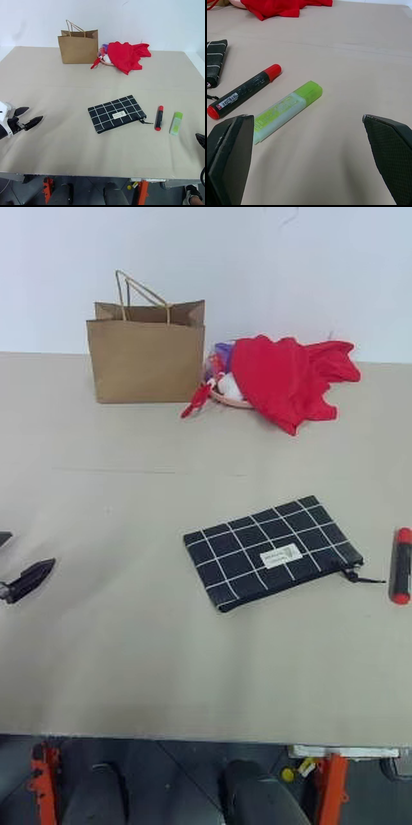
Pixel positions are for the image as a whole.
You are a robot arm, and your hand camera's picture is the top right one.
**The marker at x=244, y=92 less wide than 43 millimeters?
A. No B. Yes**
B. Yes

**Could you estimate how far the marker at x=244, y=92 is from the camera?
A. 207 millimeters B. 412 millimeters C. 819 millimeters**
A. 207 millimeters

